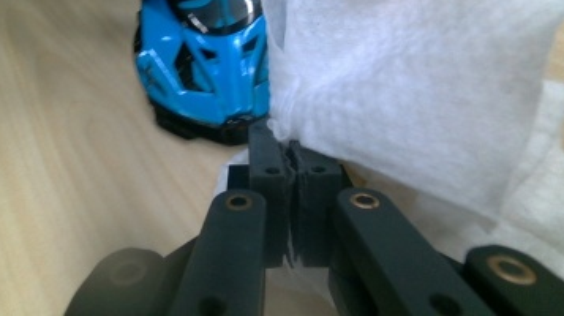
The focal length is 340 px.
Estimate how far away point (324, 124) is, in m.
0.082
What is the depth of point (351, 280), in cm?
6.5
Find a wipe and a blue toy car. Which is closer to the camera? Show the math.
Wipe: at (362, 32), depth: about 8.8 cm
Blue toy car: at (199, 38), depth: about 11.8 cm
Compare the depths: 8.8 < 11.8
Closer: wipe
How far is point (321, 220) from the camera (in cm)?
7.5
